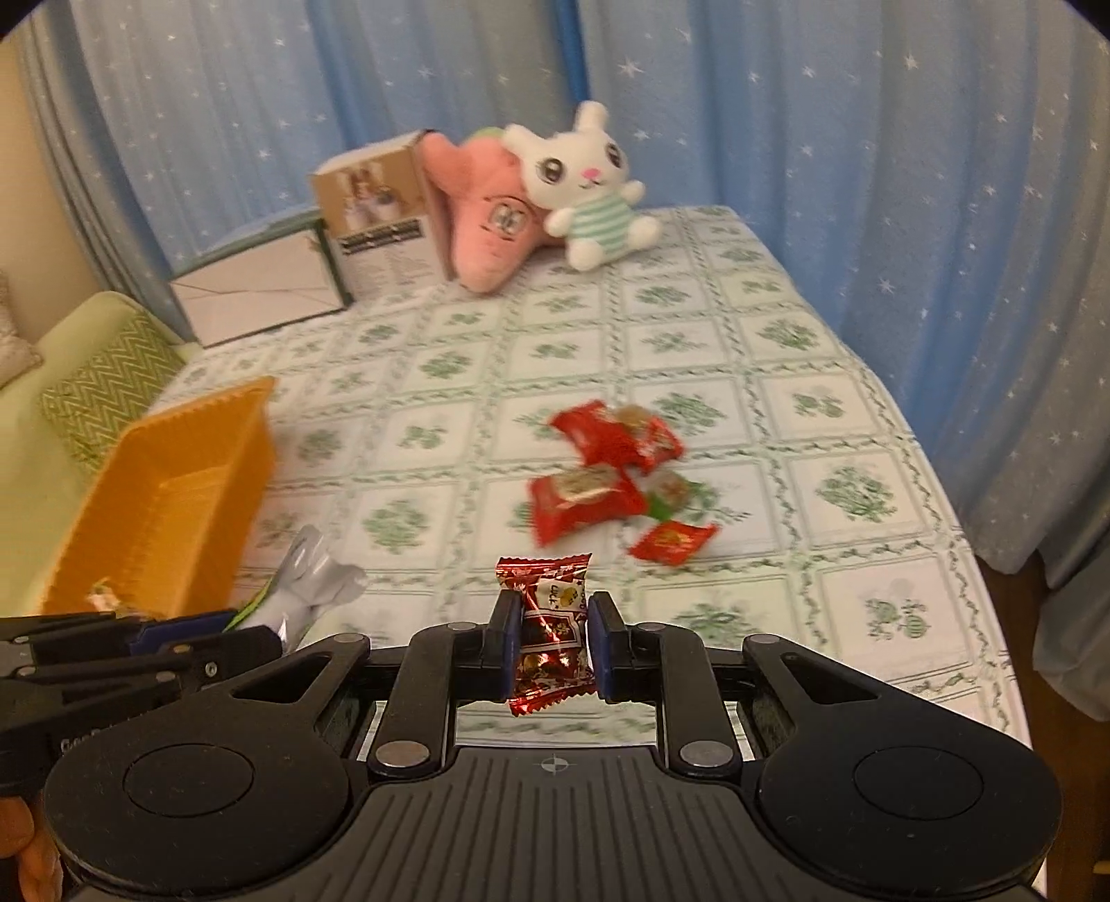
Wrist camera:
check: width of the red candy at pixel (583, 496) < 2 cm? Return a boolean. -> false
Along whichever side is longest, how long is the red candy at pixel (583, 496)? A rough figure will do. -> 6 cm
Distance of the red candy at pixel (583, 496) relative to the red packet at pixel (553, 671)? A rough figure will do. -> 17 cm
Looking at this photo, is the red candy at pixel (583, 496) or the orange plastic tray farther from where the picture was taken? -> the orange plastic tray
